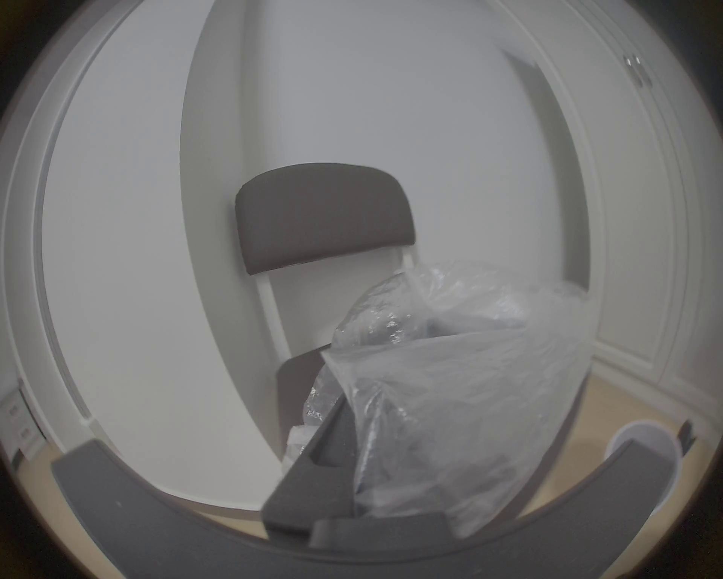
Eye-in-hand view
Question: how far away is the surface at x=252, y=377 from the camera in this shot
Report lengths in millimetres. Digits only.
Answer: 269

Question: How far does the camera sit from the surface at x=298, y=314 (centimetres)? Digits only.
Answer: 48.0

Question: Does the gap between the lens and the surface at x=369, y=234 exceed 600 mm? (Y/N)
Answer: N

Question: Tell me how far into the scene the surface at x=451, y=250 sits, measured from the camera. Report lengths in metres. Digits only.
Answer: 0.544

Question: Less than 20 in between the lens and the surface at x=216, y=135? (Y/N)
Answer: Y

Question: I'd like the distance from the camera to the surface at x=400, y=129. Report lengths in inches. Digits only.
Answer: 17.8

